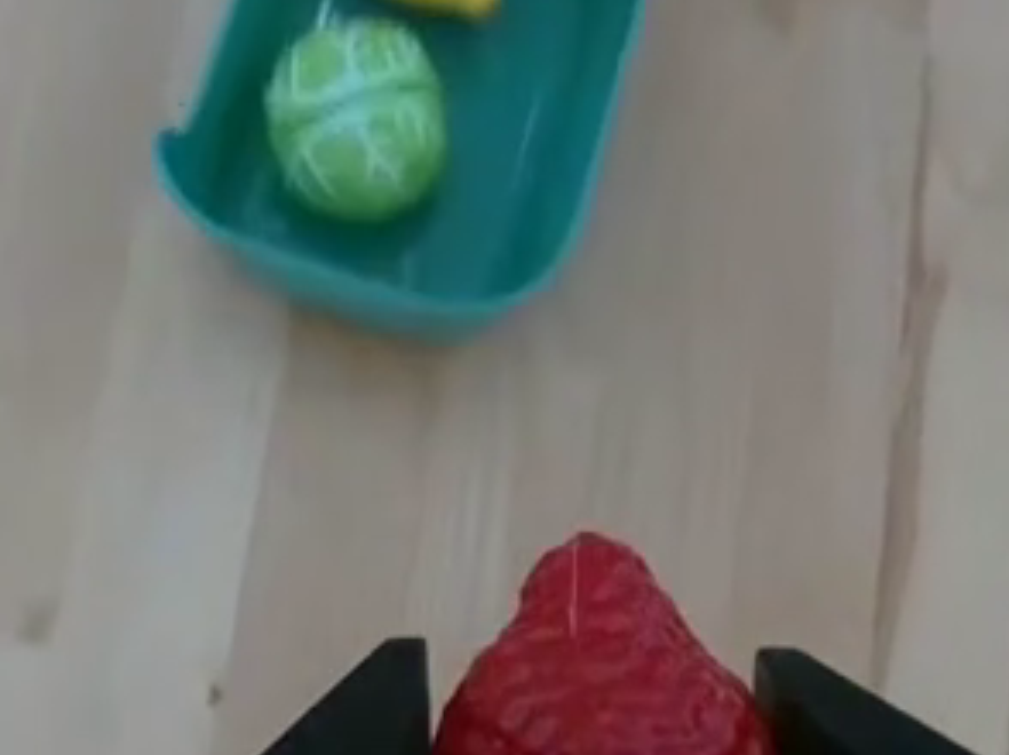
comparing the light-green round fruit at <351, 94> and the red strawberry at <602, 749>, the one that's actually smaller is the red strawberry.
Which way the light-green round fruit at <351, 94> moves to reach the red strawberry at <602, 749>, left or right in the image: right.
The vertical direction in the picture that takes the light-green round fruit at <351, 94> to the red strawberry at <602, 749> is down.
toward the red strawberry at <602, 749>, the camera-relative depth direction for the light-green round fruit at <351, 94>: closer
